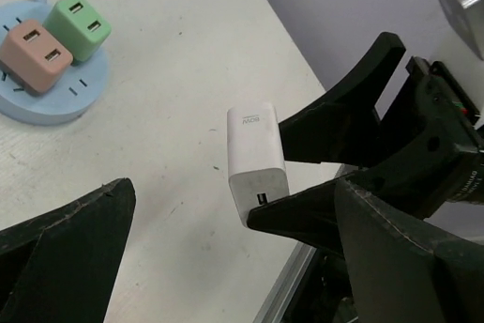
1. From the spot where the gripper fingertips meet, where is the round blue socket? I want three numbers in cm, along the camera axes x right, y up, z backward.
(-13.7, 7.0, -16.6)
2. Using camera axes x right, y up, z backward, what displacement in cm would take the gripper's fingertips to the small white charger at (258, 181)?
(1.2, -0.2, -5.0)
